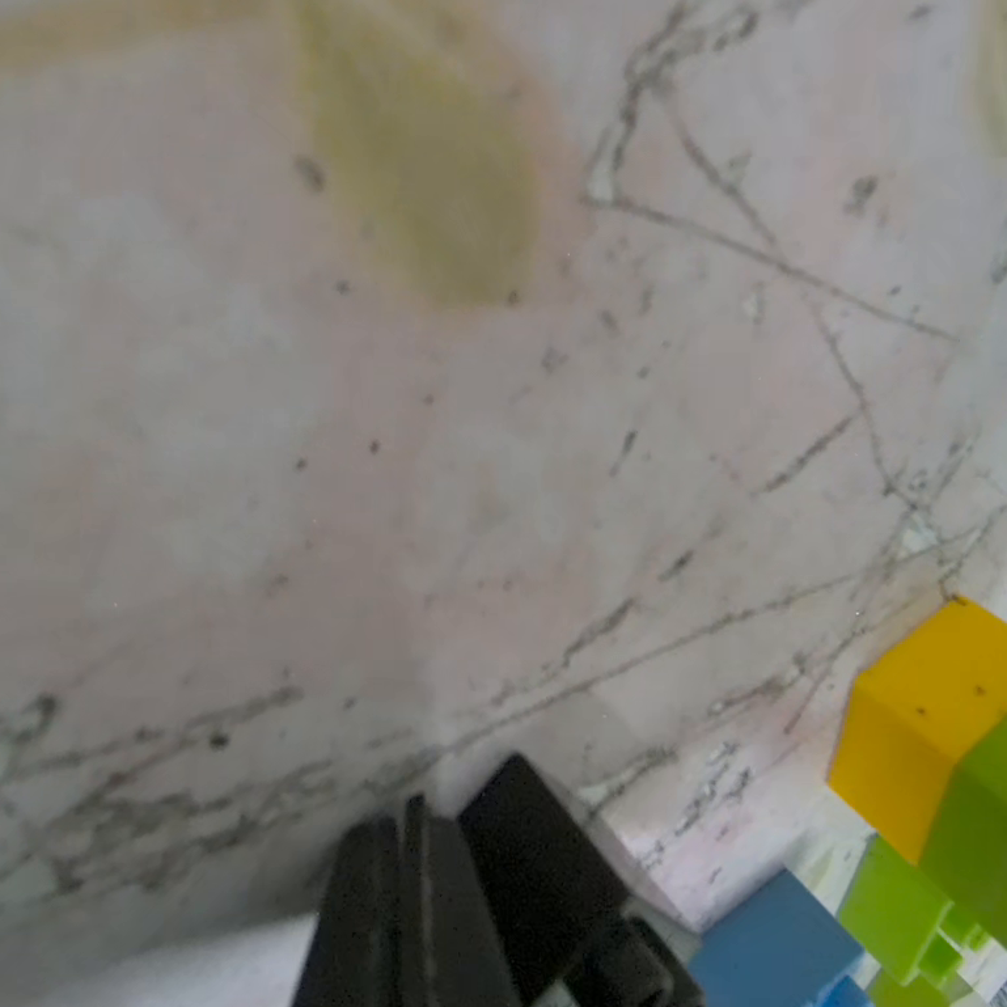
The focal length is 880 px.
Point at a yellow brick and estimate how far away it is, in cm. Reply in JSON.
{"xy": [960, 673], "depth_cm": 15.8}
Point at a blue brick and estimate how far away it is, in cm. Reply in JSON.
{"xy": [786, 1006], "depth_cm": 16.5}
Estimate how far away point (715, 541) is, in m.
0.11
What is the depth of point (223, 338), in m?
0.06
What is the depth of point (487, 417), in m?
0.08
